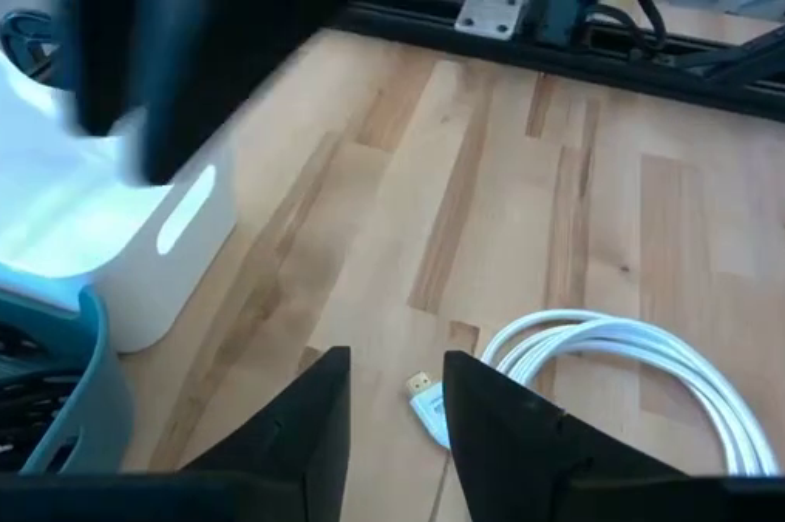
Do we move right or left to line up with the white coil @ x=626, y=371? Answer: right
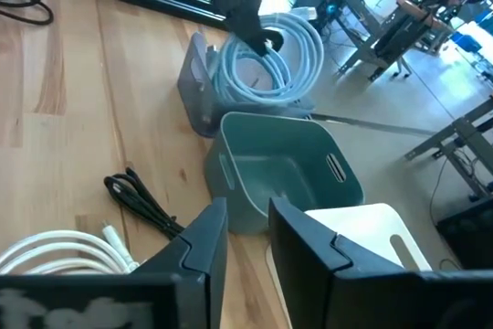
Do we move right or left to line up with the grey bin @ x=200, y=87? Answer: left
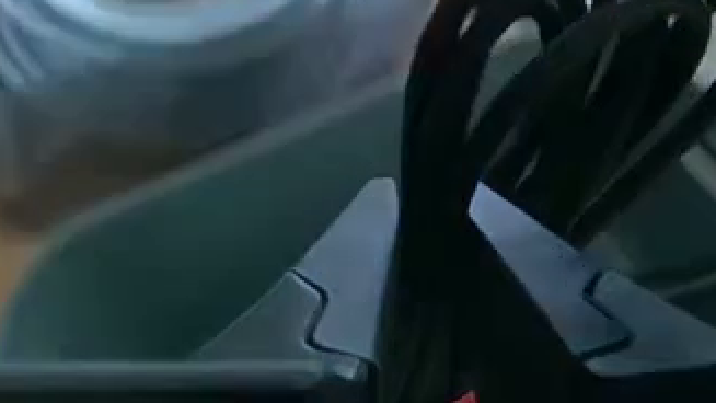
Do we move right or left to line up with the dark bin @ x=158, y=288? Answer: left
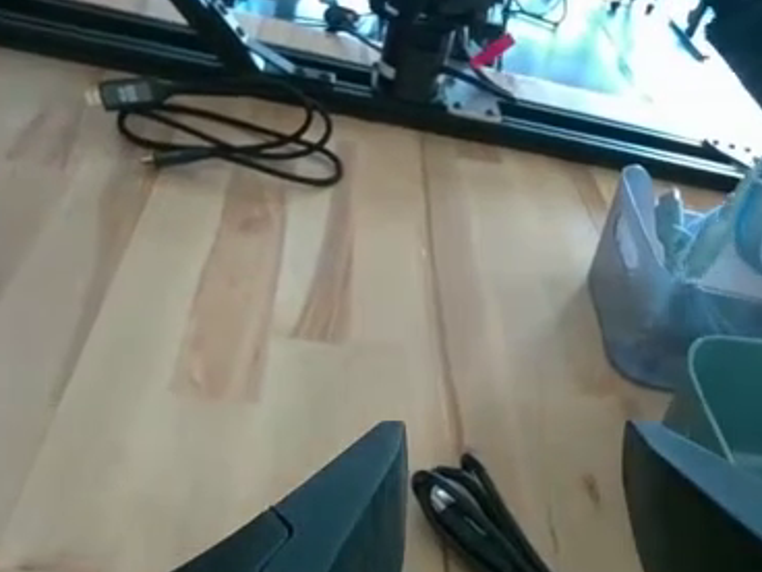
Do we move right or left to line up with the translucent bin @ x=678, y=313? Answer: right
